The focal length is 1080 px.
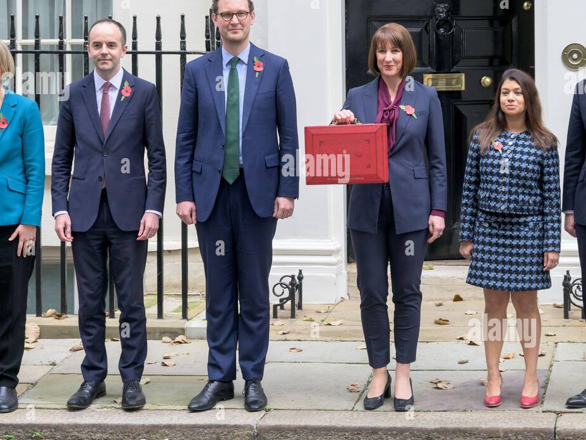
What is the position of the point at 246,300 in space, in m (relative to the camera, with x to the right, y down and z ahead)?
(-0.25, 0.43, 5.88)

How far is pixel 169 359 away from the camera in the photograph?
6.94 meters

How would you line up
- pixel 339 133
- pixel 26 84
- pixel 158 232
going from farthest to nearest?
pixel 26 84, pixel 158 232, pixel 339 133

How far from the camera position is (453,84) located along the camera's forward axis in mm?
8578

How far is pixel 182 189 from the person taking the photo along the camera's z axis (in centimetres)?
583

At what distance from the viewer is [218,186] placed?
574 centimetres

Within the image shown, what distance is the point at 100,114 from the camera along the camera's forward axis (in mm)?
5907

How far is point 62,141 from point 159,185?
599mm

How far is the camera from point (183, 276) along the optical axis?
300 inches

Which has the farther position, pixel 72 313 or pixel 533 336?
pixel 72 313

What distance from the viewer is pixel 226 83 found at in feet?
19.1

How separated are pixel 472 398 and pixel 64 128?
2669mm

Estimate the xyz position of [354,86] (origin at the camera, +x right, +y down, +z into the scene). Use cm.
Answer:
(49, -107, 868)

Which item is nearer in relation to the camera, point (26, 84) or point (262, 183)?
point (262, 183)

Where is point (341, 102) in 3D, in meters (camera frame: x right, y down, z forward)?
(0.37, -0.90, 8.36)

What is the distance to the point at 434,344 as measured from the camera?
7.14 metres

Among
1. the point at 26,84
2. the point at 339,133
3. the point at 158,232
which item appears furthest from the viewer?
the point at 26,84

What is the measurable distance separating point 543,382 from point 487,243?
0.98m

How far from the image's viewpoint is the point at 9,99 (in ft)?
19.6

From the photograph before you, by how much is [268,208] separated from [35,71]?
3.22 metres

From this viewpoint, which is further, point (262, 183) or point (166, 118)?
point (166, 118)

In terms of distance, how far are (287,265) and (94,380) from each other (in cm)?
253

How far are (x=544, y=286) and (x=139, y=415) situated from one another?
2215 millimetres
